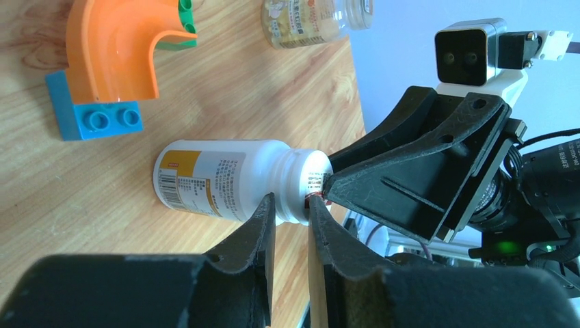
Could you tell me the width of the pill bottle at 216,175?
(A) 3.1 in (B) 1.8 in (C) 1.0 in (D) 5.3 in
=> B
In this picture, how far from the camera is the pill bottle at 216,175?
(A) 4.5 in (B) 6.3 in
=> B
